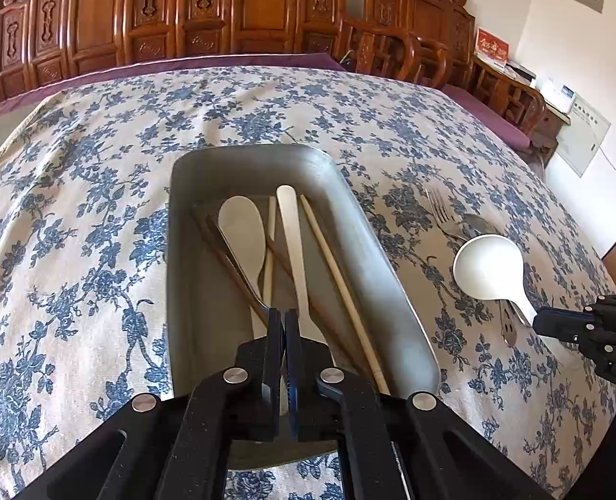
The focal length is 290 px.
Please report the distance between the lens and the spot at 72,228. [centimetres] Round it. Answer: About 20 centimetres.
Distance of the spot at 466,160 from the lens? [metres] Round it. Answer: About 0.40 metres.
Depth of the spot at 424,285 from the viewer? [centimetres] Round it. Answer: About 23 centimetres.
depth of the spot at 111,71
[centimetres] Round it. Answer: About 77 centimetres.
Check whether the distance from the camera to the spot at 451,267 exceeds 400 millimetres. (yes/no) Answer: No.
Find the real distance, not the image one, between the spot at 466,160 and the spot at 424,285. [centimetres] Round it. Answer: About 29 centimetres.
